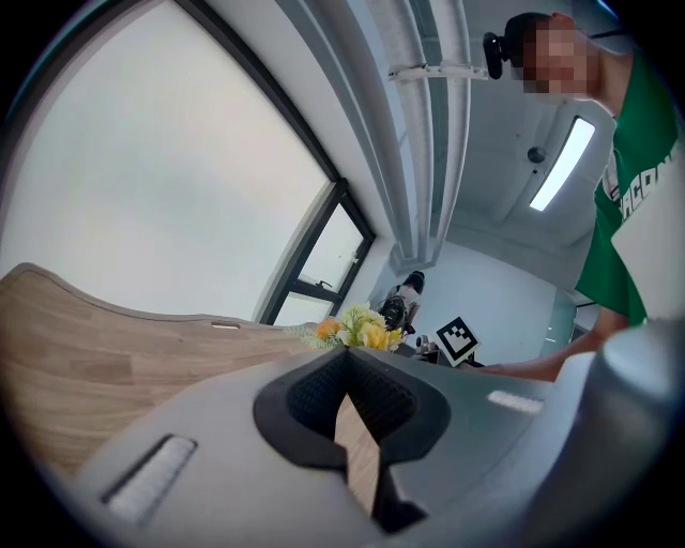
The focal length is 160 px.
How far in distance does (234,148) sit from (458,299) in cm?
292.9

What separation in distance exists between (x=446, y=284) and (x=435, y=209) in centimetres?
146.4

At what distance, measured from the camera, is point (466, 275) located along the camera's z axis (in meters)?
2.18

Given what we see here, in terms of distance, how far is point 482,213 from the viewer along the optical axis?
90.93 inches

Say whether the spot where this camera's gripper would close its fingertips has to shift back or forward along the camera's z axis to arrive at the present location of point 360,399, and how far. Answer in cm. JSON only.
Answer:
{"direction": "back", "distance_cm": 2.8}

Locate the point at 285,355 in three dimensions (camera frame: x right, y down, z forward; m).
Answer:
(-0.219, 0.319, 0.540)

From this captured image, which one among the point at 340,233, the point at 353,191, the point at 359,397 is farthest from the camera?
the point at 340,233

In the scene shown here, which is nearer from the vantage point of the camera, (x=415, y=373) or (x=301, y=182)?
(x=415, y=373)

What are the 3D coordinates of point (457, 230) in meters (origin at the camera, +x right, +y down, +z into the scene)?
(1.983, -0.694, 2.450)

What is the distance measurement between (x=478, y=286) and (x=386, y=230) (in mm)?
1786

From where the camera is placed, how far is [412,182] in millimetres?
1153

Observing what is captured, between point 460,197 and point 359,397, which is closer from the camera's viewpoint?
point 359,397

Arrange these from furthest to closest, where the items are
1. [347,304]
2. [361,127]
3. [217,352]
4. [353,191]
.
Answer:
[347,304]
[353,191]
[361,127]
[217,352]

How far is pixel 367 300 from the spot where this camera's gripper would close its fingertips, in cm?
168.3

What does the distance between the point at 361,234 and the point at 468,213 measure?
7.507ft

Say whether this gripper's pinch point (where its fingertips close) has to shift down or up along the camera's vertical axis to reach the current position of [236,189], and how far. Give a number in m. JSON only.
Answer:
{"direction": "up", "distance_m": 0.461}

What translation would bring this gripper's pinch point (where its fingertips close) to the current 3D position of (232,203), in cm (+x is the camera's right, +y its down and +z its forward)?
(-57.6, -39.2, 58.5)

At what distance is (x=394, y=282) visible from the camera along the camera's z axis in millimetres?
2630

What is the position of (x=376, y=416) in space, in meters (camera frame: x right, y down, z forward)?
(0.017, 0.078, 0.068)

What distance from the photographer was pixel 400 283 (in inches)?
102.26

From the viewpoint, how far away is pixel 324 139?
823mm

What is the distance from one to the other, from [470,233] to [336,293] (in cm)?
248.7

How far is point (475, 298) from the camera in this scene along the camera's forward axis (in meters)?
2.02

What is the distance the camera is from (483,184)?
1799 millimetres

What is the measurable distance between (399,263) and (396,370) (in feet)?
8.64

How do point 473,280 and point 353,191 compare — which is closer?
point 353,191

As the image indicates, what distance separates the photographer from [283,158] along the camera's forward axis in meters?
0.80
